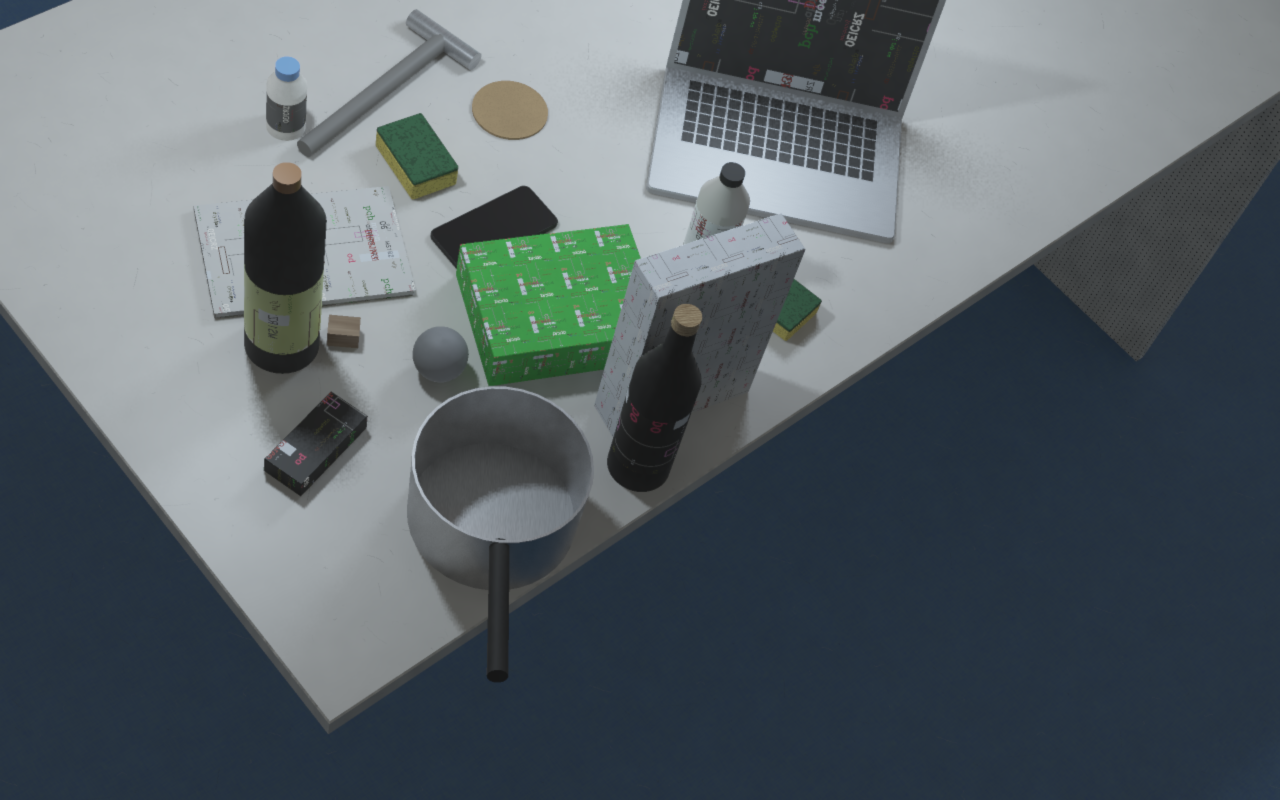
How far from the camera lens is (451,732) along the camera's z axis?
9.458 ft

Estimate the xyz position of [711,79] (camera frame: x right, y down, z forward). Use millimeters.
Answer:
(98, -438, 2577)

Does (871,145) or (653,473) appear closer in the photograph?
(653,473)

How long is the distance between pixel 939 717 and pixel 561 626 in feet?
2.059

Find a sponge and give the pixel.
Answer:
[416, 156]

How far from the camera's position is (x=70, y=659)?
2.841 m

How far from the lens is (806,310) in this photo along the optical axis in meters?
2.365

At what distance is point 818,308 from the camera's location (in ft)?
7.834

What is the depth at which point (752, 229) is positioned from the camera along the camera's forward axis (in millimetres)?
2080

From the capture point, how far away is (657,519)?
3.156m

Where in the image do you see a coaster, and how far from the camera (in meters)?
(509, 110), 2.493 meters

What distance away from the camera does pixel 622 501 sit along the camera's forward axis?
2195 mm

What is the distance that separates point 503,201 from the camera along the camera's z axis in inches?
94.50

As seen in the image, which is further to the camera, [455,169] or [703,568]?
[703,568]

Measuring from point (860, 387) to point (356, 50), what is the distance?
1247 mm

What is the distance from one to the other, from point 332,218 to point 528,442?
399 mm

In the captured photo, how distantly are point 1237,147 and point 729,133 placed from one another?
1.039 m

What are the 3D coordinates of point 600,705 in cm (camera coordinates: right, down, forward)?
(-6.2, 47.8, 295.1)
